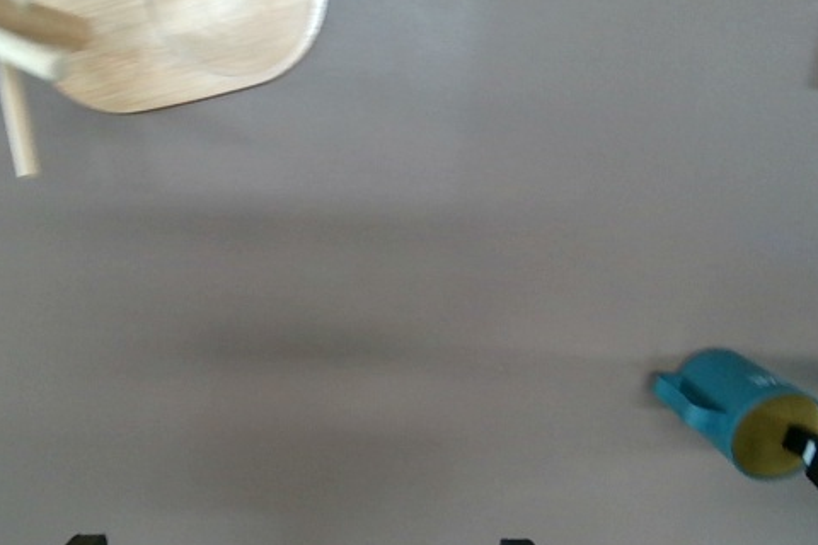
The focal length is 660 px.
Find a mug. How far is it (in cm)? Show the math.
Location: (743, 406)
Edge pixels: (712, 441), (771, 373)
Size in pixels = sqrt((771 - 712)^2 + (441 - 373)^2) = 90 px
Actual size: about 7.5 cm
Distance from the camera = focal length * actual size / size in pixels = 660 * 7.5 / 90 = 55.0 cm
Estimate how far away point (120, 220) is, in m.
0.526
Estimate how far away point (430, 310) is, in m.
0.563
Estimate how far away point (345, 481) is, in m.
0.611
